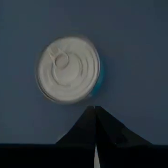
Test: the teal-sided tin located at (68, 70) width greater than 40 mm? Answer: yes
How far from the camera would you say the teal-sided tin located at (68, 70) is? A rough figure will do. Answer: 18 cm
